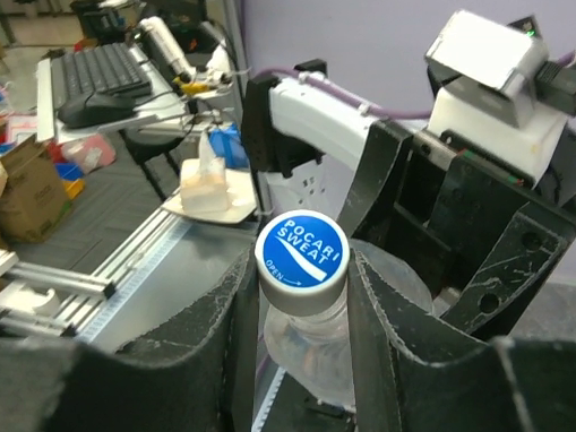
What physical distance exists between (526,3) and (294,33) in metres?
0.356

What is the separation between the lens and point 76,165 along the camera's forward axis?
119.61 inches

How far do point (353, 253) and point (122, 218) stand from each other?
2.656 metres

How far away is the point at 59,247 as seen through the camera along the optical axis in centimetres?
247.0

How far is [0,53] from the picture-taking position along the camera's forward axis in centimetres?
446.8

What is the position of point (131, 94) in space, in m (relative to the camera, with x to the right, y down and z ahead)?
(-0.241, -0.188, 0.688)

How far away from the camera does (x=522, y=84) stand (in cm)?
15.4

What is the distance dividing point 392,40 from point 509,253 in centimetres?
58.8

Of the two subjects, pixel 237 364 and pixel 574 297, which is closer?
pixel 237 364

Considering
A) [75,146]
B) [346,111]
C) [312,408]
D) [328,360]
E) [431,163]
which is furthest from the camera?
[75,146]

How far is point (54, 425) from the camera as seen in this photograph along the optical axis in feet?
0.105

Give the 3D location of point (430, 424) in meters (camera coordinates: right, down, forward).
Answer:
(0.016, 0.024, 0.050)

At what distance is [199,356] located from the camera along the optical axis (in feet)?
0.227

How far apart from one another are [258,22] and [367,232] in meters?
0.623

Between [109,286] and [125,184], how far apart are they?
86.95 inches

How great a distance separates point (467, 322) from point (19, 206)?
267.1 centimetres

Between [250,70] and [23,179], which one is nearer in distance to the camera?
[250,70]

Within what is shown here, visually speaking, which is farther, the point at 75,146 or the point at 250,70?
the point at 75,146

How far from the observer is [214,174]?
999 millimetres

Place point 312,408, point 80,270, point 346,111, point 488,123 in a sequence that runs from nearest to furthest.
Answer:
point 488,123
point 346,111
point 312,408
point 80,270

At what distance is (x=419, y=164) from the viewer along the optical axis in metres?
0.228

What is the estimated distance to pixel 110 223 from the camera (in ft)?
8.511

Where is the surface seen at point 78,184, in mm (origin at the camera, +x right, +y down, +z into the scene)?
(-1341, -202, 2895)
